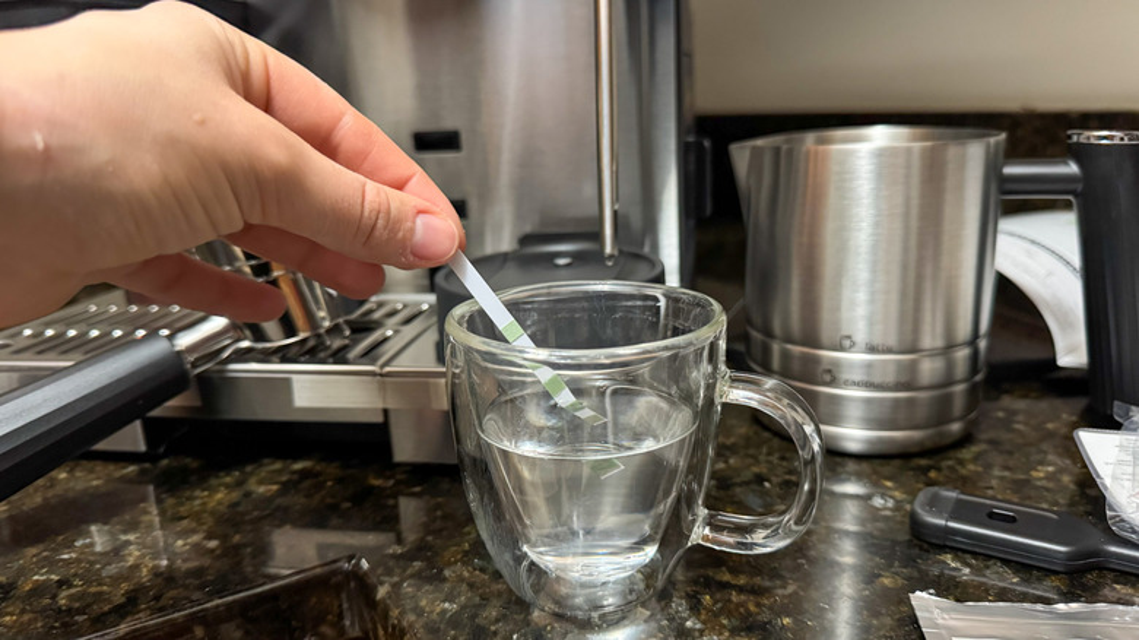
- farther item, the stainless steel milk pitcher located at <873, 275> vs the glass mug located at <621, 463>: The stainless steel milk pitcher.
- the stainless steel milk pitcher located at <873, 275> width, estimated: 8 centimetres.
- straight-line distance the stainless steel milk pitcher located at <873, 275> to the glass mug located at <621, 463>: 13 centimetres.
